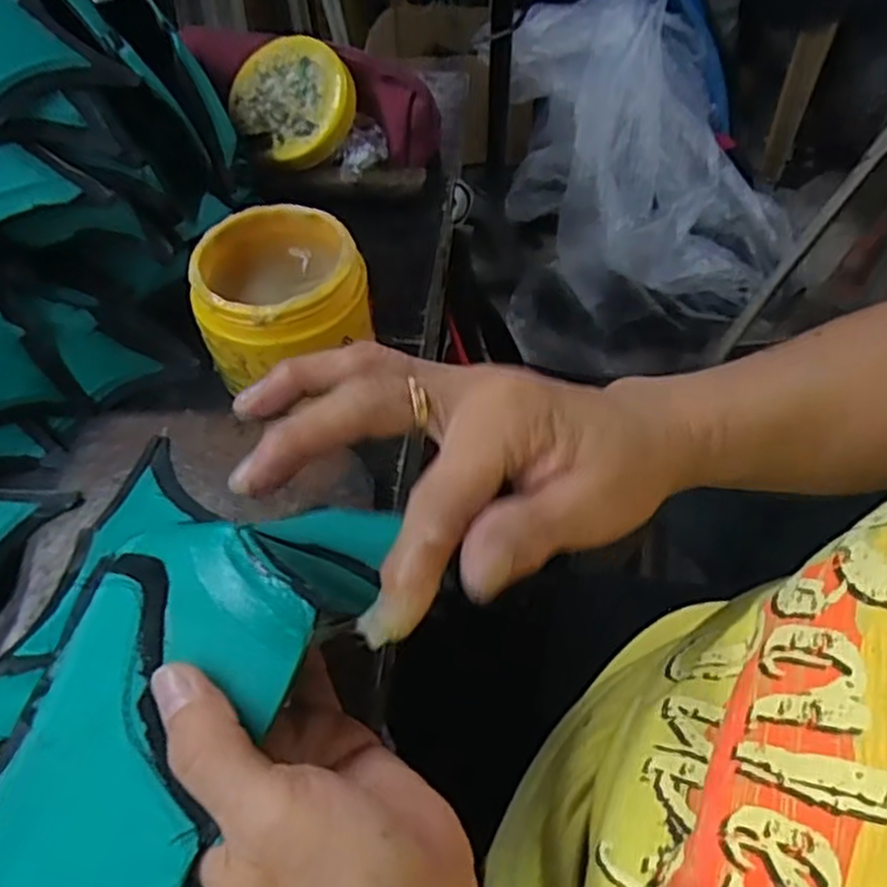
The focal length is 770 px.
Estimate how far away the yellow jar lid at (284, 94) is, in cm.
54.9
